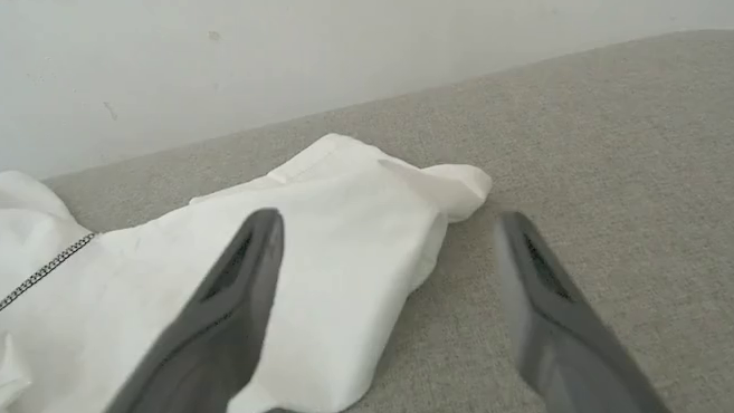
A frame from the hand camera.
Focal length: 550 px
Estimate depth: the surface at (242, 159).
1: 194 millimetres 2: 362 millimetres
2
Can you tell how far the surface at (259, 293) is from the camera?
1: 93 millimetres 2: 198 millimetres
1
what depth is the surface at (705, 270) at
1: 123 millimetres 2: 207 millimetres
2
Is it the surface at (608, 162) or the surface at (26, 401) that's closer to the camera?
1: the surface at (26, 401) 2: the surface at (608, 162)
1
Is the distance from the camera to the surface at (78, 146) greater than the distance to the surface at (377, 260)?
1: No 2: Yes
2
